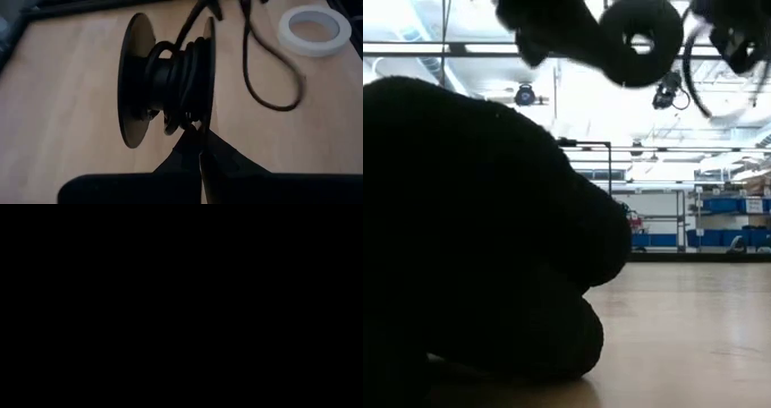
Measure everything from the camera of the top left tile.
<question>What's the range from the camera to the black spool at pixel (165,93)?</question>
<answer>roughly 3.8 inches</answer>
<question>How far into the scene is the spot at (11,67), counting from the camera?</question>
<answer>roughly 16.6 inches</answer>
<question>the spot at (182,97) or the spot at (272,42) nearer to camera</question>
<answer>the spot at (182,97)</answer>
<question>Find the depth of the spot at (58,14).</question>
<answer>roughly 19.1 inches</answer>
